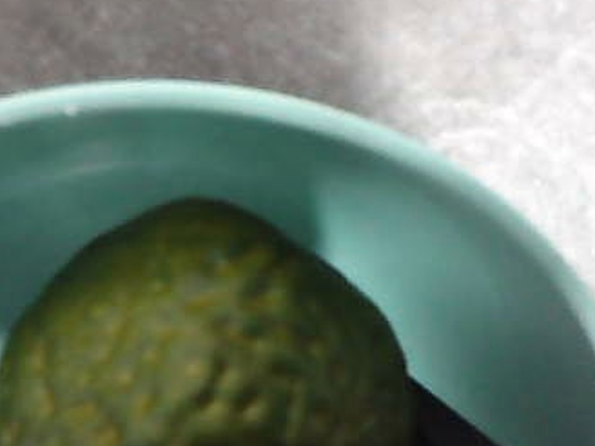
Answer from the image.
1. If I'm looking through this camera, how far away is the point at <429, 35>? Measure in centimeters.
The point at <429, 35> appears at a camera distance of 14 centimetres.
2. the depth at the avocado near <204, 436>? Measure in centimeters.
The camera is separated from the avocado near <204, 436> by 7 centimetres.
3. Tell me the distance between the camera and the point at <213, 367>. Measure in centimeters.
The point at <213, 367> is at a depth of 7 centimetres.
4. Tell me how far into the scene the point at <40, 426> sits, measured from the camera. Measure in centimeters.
From where the picture was taken, the point at <40, 426> is about 7 centimetres away.
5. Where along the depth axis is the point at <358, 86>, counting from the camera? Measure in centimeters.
Measured from the camera, the point at <358, 86> is 14 centimetres away.
